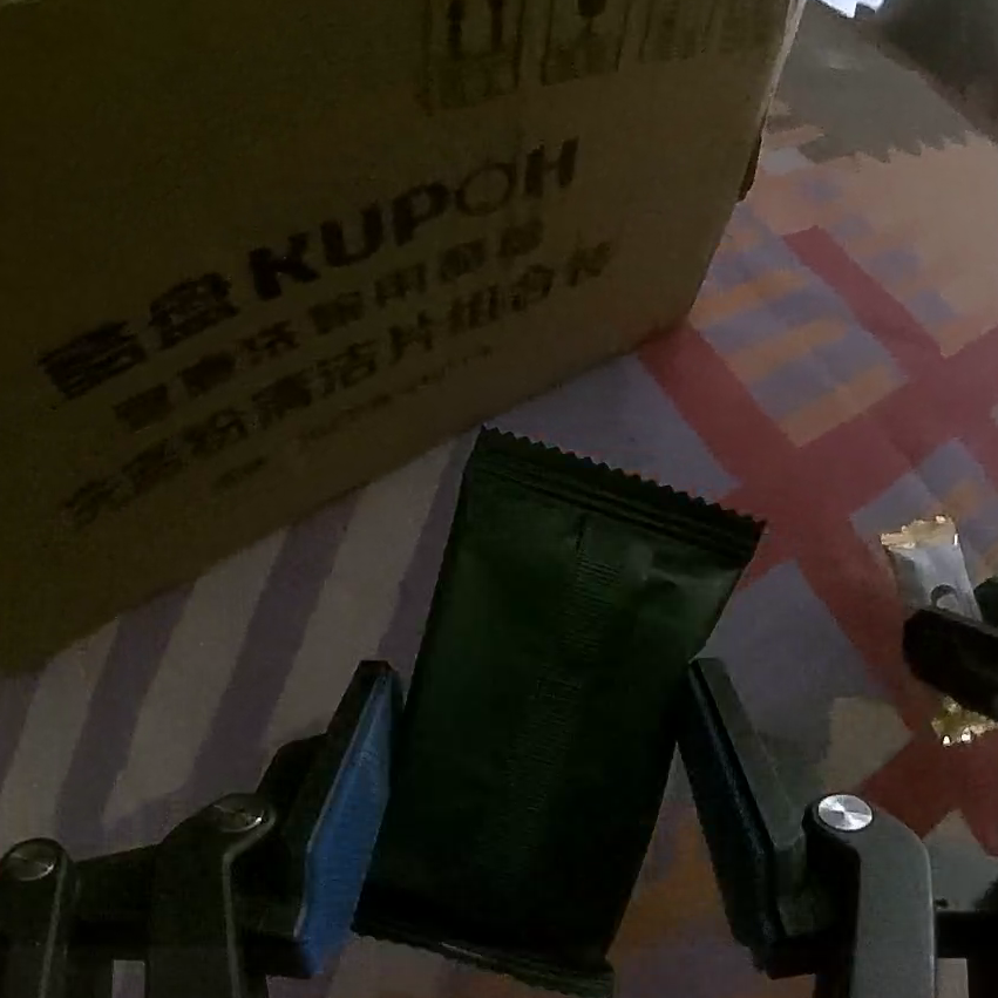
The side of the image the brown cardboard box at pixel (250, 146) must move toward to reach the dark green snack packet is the right.
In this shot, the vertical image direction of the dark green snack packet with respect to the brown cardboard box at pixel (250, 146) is down.
